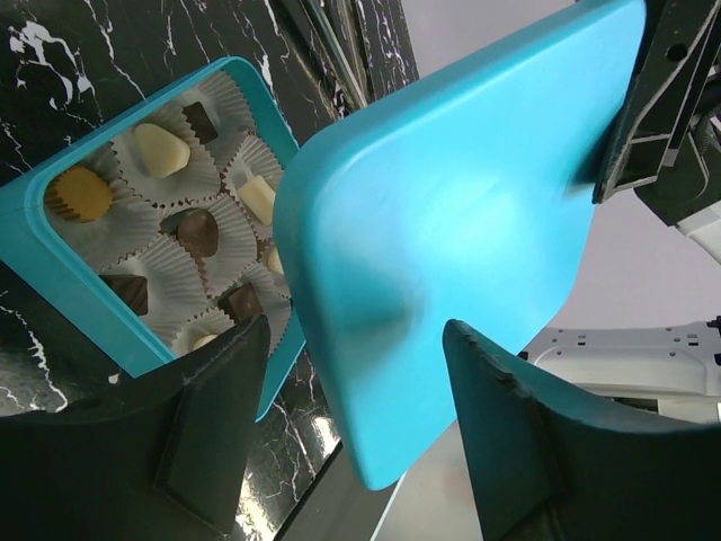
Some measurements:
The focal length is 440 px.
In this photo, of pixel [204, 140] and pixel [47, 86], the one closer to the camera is pixel [47, 86].
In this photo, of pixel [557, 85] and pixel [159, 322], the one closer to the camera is pixel [557, 85].
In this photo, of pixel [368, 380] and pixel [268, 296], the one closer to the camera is pixel [368, 380].
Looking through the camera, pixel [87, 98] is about 10.2 in away.
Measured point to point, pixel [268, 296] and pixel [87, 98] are 6.9 in apart.
